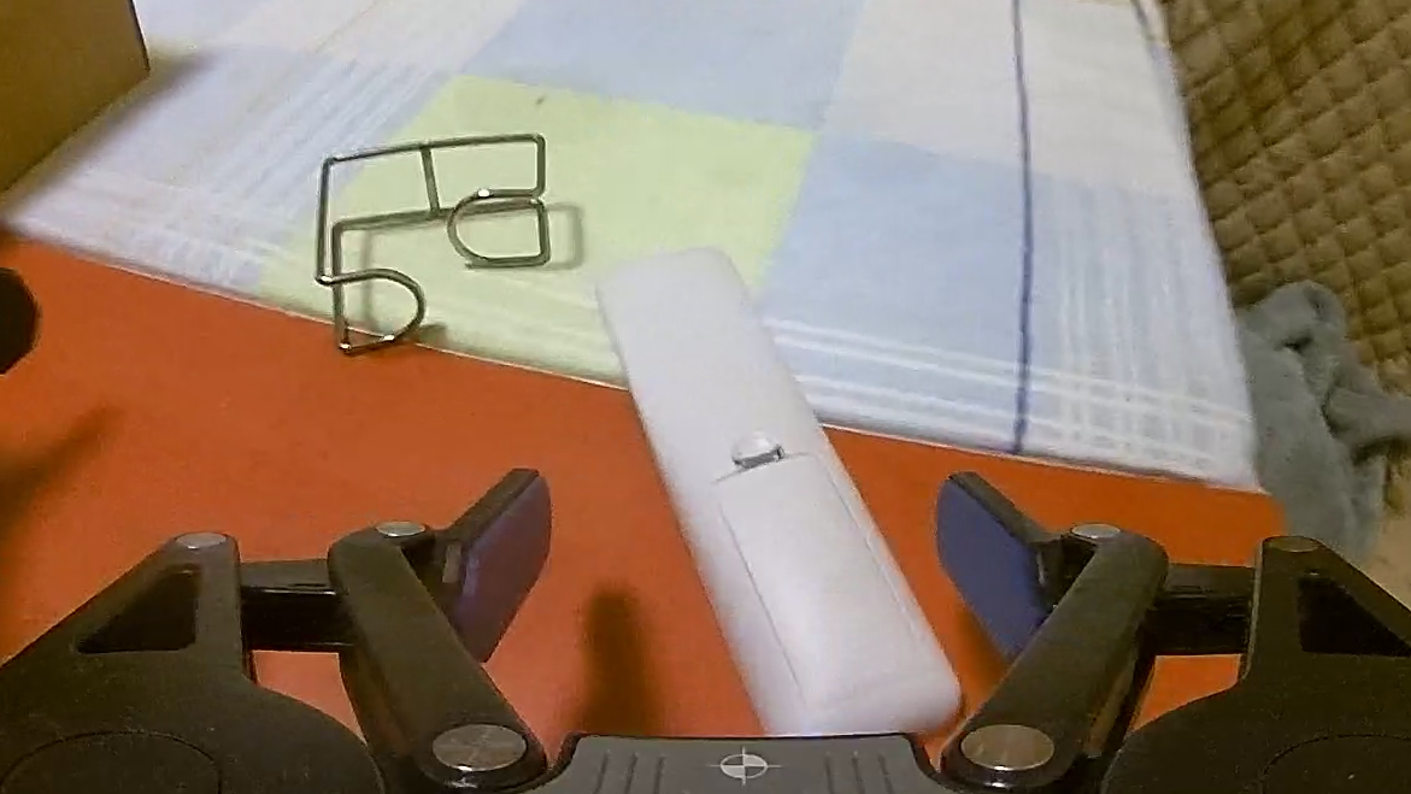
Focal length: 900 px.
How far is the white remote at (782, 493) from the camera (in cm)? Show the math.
Real size: about 3.7 cm
Endpoints: (686, 539), (843, 465)
Size in the image = sqrt((843 - 686)^2 + (539 - 465)^2) = 174 px
Distance from the camera = focal length * real size / size in the image = 900 * 3.7 / 174 = 19.1 cm
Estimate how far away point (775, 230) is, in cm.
27.6
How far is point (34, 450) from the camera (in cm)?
19.4
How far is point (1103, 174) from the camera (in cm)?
30.8
